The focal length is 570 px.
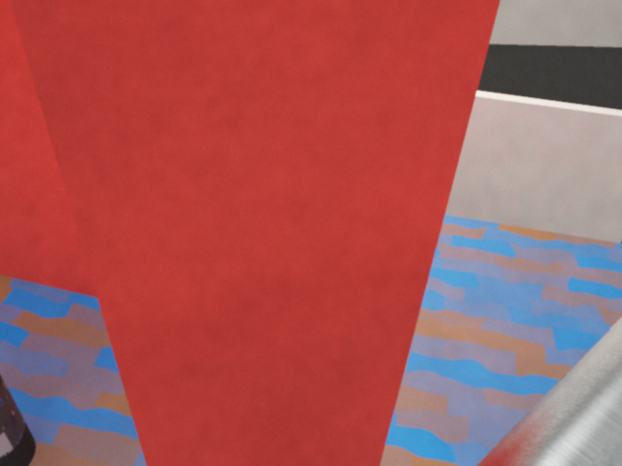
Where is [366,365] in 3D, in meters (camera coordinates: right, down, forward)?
(0.039, 0.093, 0.404)

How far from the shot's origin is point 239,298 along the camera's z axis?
0.300 meters

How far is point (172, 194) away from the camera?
241 mm

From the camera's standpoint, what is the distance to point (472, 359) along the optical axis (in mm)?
697

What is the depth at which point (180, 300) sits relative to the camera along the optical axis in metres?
0.282

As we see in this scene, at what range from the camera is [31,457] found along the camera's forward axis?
575 millimetres

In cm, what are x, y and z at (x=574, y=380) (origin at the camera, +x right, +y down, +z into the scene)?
(10.2, 5.7, 22.4)

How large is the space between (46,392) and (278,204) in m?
0.497

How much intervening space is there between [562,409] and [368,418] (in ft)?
0.883

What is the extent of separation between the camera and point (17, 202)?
2.159ft

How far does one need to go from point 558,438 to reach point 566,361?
563 mm

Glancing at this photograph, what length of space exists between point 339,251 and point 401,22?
0.125m

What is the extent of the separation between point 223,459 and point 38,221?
1.353 ft

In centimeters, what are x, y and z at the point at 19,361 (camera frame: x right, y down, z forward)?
(-33.7, 14.9, 66.4)

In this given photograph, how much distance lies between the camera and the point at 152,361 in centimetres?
30.1

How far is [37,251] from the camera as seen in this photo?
708mm

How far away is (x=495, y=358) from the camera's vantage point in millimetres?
700
